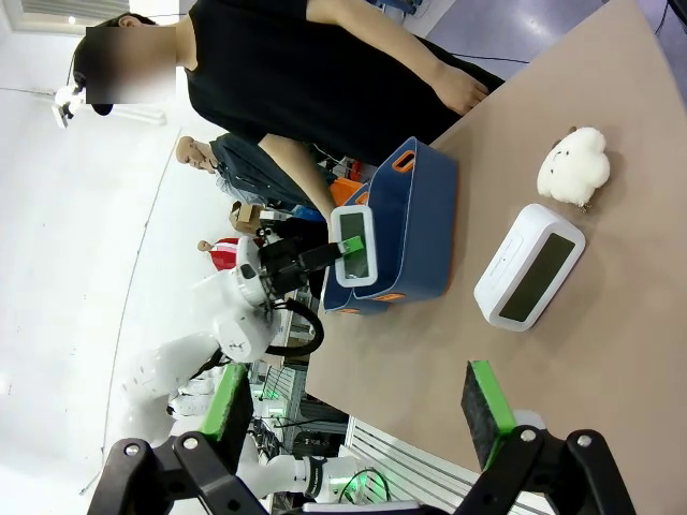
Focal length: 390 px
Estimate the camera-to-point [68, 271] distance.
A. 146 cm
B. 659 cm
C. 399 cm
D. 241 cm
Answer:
C
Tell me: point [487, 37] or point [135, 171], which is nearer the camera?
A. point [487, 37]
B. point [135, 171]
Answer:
A
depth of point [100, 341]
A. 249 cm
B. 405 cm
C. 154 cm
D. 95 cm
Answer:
B
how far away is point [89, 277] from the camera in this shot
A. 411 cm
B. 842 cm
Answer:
A
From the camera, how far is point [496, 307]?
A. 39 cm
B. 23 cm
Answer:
A
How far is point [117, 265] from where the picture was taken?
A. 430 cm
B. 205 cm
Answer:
A
